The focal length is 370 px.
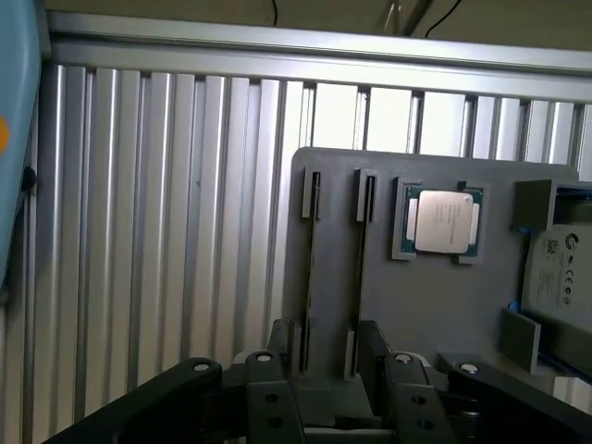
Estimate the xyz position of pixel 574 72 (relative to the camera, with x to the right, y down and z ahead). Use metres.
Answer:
(0.206, -0.113, 0.265)

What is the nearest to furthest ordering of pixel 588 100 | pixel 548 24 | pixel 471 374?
pixel 471 374 → pixel 588 100 → pixel 548 24

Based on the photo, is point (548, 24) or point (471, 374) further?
point (548, 24)

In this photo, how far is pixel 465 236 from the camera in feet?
0.823

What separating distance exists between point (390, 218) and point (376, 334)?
0.142 m

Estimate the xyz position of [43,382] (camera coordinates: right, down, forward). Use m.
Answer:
(-0.193, 0.120, 0.276)

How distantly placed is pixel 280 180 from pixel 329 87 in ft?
0.254

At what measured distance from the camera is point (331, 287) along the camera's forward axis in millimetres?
266

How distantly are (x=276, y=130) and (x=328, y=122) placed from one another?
0.039 m

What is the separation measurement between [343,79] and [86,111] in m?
0.192

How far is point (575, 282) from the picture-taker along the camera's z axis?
21.3 cm

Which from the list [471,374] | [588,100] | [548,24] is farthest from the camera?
[548,24]

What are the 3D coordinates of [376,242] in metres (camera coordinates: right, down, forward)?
(0.059, 0.012, 0.264)

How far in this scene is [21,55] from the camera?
21.9 cm

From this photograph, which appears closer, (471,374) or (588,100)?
(471,374)

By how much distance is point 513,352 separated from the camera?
0.820 feet

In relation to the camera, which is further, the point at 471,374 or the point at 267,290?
the point at 267,290

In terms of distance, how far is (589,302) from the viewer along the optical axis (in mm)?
203

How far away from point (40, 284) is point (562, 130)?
1.343ft

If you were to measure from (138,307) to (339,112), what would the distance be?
211 millimetres

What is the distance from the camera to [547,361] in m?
0.233

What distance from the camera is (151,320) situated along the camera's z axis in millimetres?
275

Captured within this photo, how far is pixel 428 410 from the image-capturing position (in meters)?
0.079
